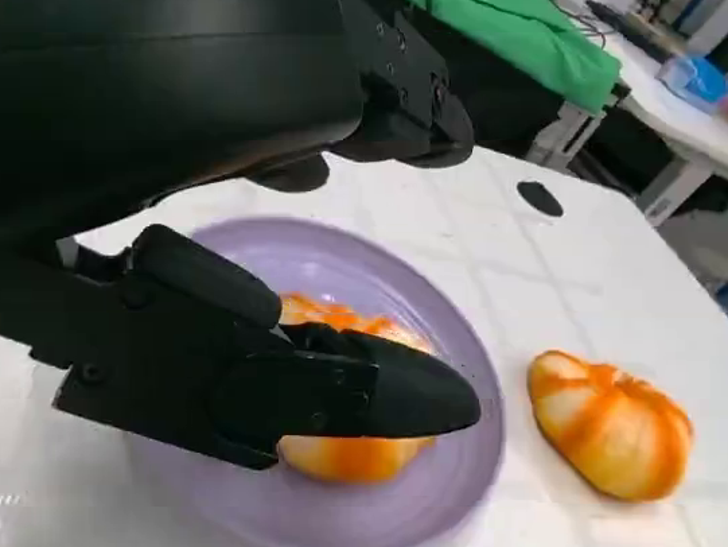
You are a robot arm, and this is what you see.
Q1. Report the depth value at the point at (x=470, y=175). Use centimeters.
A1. Approximately 53.8 cm.

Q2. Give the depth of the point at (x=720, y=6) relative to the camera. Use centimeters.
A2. About 428.3 cm.

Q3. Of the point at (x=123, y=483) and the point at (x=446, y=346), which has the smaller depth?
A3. The point at (x=123, y=483) is closer to the camera.

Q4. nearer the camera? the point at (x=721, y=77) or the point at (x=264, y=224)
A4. the point at (x=264, y=224)

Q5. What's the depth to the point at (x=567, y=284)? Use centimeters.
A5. It's about 45.9 cm away.

